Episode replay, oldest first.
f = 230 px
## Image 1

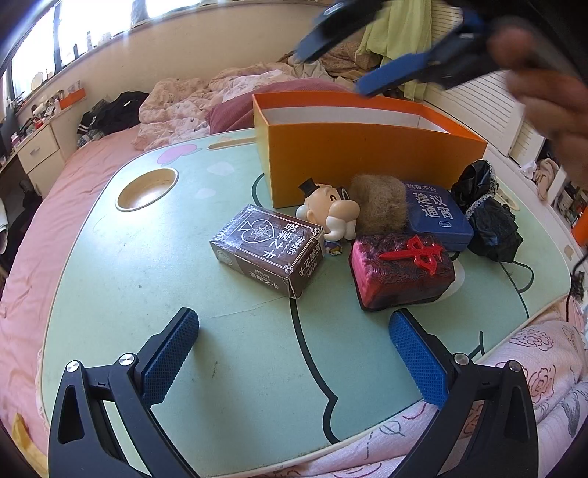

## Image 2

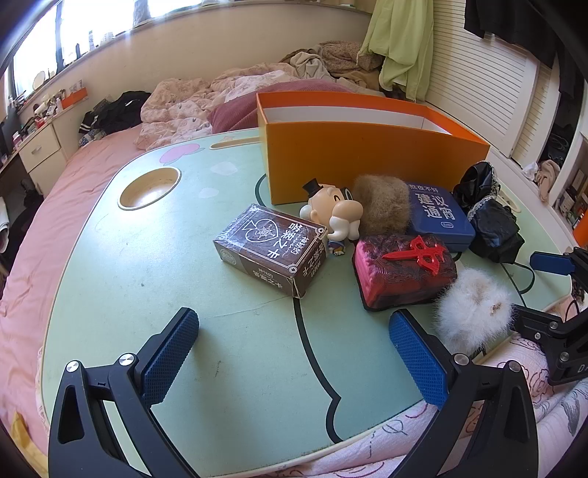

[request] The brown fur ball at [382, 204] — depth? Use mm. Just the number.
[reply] 121
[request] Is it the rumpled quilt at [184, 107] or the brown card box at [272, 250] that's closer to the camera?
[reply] brown card box
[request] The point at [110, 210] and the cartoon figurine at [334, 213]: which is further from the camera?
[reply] point at [110, 210]
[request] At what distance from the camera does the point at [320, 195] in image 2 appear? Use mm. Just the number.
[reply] 131
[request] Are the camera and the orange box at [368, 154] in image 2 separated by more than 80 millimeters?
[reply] yes
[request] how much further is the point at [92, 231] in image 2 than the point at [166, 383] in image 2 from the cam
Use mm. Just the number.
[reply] 94
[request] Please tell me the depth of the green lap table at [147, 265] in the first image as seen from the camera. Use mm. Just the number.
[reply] 136
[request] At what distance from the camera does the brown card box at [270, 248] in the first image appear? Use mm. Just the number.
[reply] 116
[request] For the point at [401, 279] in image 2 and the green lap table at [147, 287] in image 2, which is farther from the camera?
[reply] green lap table at [147, 287] in image 2
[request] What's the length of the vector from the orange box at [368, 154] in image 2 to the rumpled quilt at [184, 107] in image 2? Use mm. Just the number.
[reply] 692
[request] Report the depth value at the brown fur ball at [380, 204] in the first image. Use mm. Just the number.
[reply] 122
